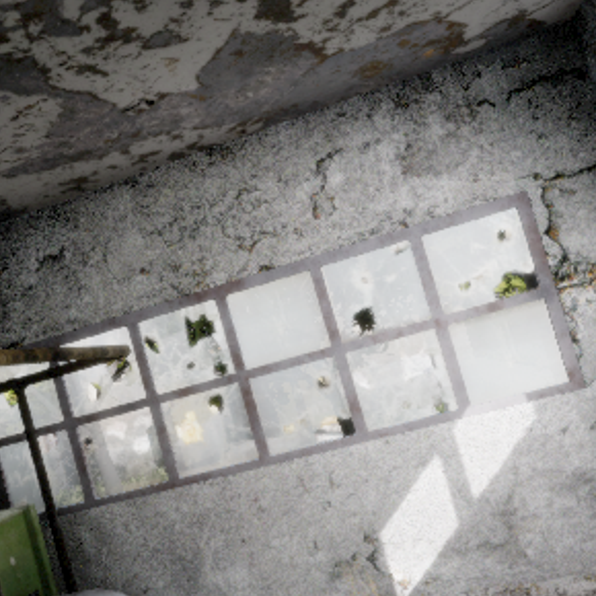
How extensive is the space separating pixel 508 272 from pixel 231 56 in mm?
9548

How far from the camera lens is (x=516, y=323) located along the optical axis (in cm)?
5748

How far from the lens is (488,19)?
7833mm

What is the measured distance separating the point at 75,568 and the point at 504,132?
811cm

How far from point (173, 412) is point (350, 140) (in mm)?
22828

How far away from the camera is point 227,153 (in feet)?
29.3

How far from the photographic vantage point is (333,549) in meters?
8.48

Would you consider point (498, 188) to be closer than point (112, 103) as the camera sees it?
No

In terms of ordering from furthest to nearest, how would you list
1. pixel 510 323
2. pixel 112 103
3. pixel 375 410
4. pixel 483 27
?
pixel 510 323 > pixel 375 410 > pixel 483 27 > pixel 112 103

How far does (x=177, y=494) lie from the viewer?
8693 millimetres

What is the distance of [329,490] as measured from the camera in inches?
336

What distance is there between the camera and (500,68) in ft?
28.6

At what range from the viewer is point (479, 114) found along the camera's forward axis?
28.5 ft

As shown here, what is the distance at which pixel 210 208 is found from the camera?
8894 millimetres

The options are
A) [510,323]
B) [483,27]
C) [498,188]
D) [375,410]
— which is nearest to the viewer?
[483,27]

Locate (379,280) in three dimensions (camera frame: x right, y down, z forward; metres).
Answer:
(1.72, -0.33, 15.22)

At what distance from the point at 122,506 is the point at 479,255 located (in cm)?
960

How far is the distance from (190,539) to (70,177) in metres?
5.08

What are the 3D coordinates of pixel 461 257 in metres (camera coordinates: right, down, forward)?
(3.41, -0.79, 14.91)

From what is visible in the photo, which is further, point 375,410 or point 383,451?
point 375,410

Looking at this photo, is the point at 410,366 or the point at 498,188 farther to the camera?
the point at 410,366

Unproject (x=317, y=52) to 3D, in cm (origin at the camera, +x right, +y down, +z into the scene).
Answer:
(15, -253, 718)

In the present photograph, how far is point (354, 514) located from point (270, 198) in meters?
4.28
